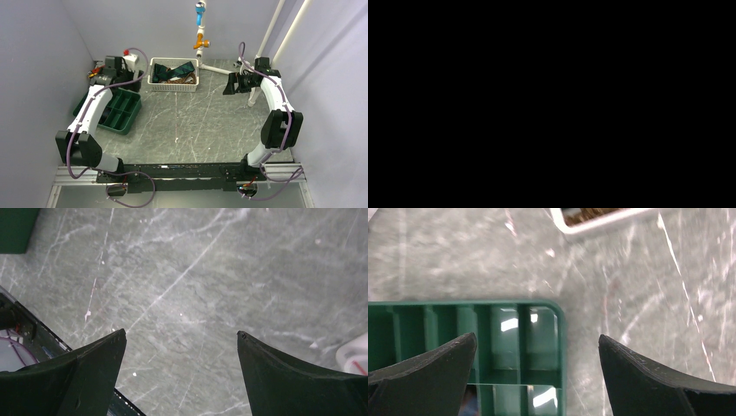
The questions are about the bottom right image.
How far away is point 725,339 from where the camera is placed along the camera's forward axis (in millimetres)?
342

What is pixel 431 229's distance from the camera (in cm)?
35.7

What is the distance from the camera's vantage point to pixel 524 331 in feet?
1.16

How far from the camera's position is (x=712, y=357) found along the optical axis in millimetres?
344

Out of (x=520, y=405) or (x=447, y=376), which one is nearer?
(x=447, y=376)

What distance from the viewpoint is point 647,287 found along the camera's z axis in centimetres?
34.4

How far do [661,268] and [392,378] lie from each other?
1.204 ft

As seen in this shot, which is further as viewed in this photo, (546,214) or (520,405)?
(546,214)

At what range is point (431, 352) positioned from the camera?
4.03 inches

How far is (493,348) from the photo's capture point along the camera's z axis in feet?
1.19

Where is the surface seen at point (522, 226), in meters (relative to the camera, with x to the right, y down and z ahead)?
(-0.048, -0.140, 0.349)

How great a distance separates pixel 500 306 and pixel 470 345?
221 mm

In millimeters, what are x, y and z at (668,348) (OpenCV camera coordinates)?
(189, 60, 348)

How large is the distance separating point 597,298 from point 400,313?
1.014 ft

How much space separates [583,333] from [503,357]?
0.462ft

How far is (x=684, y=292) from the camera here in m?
0.34

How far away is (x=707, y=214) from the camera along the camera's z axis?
0.33 metres

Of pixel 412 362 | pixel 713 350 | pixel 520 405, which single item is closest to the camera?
pixel 412 362

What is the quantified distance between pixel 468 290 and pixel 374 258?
180 mm

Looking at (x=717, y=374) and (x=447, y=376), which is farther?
(x=717, y=374)

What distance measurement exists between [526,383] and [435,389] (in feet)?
0.73

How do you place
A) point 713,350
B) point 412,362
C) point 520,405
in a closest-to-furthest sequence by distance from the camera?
point 412,362, point 520,405, point 713,350

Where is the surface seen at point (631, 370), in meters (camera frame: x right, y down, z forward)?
(0.035, 0.026, 0.094)
